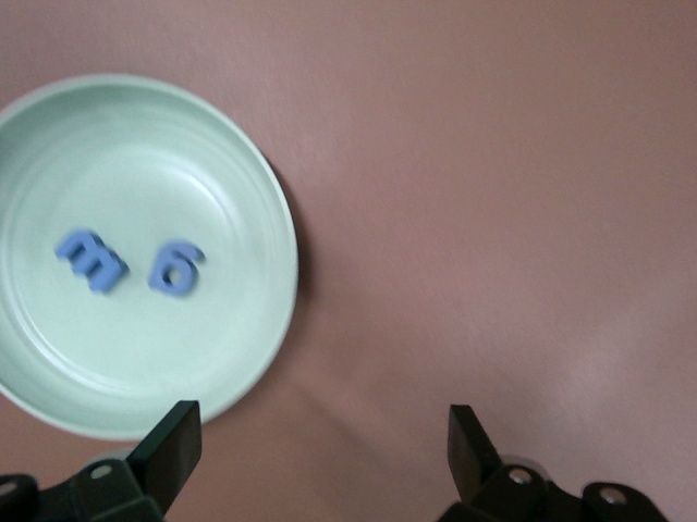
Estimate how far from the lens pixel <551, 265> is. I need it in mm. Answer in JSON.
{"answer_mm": 256}
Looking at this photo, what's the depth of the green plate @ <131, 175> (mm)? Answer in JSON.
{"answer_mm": 250}
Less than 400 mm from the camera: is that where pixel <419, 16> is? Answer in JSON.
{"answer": true}
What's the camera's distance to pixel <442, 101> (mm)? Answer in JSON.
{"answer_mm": 250}
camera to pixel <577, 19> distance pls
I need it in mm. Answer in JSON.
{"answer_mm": 247}
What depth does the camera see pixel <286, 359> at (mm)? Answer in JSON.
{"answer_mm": 260}
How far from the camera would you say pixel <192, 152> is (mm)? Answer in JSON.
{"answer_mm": 247}
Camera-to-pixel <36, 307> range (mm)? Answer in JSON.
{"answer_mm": 255}
